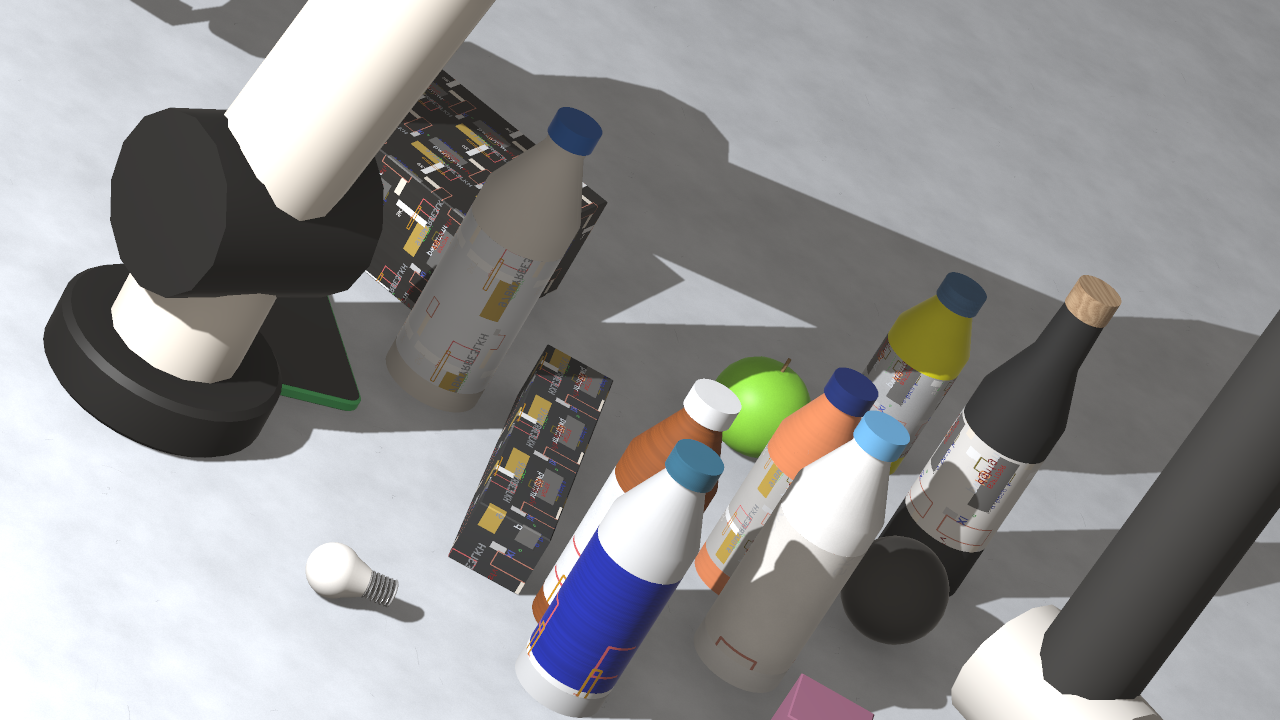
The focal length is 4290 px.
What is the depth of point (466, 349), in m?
2.583
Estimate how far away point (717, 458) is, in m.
2.361
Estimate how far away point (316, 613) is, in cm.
237.7
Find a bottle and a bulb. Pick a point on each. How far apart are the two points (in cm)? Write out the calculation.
Bottle: at (801, 559), depth ≈ 247.5 cm
Bulb: at (347, 575), depth ≈ 237.7 cm
Gap across the image ≈ 25.5 cm
Depth gap = 247.5 - 237.7 = 9.8 cm
Straight-line distance = sqrt(gap across the image^2 + depth gap^2) = sqrt(25.5^2 + 9.8^2) = 27.3 cm
